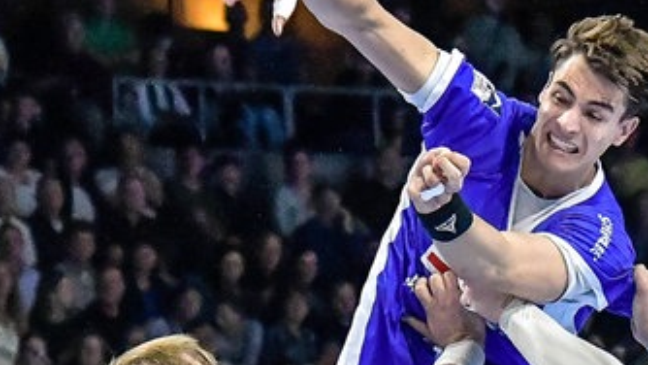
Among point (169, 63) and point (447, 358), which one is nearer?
point (447, 358)

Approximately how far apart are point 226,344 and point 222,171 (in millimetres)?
1322

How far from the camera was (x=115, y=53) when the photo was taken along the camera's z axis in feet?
48.7

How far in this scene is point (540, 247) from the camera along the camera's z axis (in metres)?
5.79

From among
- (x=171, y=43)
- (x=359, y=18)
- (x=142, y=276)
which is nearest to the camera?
(x=359, y=18)

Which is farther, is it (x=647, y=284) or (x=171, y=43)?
(x=171, y=43)

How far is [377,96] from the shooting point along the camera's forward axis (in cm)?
1576

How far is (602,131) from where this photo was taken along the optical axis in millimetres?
5988

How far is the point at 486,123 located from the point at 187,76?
9.40 metres

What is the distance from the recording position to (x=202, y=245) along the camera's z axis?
1370 centimetres

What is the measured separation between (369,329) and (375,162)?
8.71 m

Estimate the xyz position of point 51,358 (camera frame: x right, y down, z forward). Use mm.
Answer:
(-1494, 963, 12394)

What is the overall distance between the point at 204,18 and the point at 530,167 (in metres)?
11.7

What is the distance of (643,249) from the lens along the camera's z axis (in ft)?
50.2

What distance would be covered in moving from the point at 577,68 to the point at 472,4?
506 inches

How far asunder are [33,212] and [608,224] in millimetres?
7290

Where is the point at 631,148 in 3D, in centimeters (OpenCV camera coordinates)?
(218, -24, 1595)

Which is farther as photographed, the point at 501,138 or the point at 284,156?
the point at 284,156

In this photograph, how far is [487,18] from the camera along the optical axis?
53.7ft

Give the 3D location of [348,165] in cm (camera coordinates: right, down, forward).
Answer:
(17, -11, 1535)

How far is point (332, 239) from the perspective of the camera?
1425 centimetres

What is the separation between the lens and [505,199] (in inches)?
241

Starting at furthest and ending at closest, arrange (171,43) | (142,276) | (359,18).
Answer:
(171,43)
(142,276)
(359,18)
